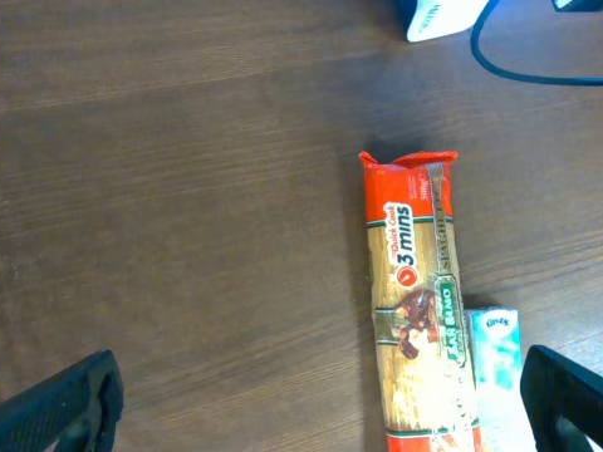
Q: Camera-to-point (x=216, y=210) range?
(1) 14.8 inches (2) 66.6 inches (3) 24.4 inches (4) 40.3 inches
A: 1
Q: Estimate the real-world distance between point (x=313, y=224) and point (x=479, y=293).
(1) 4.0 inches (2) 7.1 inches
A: 2
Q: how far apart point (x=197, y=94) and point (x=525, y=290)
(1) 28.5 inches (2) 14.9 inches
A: 2
